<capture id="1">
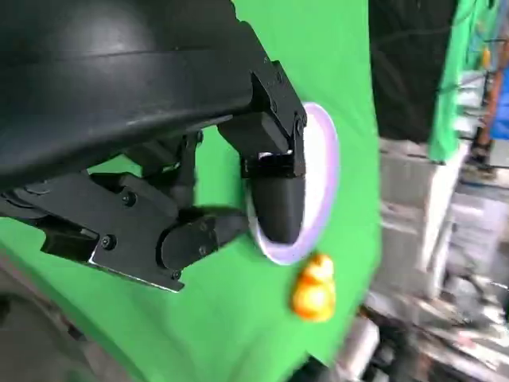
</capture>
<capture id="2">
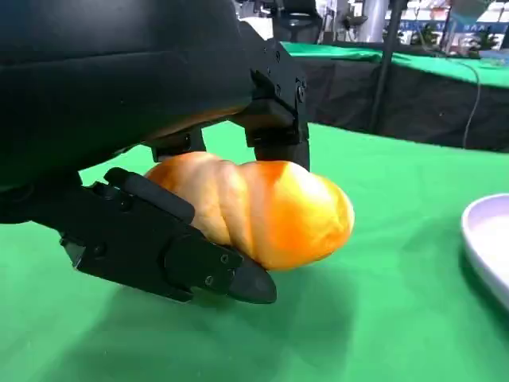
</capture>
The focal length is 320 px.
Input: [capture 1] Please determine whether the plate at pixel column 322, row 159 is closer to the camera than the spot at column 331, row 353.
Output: yes
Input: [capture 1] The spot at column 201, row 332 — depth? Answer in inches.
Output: 12.8 inches
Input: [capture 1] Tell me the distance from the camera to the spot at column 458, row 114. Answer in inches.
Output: 40.0 inches
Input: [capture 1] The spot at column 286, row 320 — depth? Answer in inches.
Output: 18.7 inches
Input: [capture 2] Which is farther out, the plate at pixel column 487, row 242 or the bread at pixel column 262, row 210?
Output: the plate
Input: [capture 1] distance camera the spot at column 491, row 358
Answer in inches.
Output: 95.0 inches
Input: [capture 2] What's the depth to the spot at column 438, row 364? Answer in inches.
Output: 5.4 inches
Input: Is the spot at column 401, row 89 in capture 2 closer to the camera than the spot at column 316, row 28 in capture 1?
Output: no
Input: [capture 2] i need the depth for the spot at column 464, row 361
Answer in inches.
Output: 5.5 inches
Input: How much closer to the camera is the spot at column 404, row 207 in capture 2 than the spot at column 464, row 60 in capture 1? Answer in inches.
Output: 24.8 inches
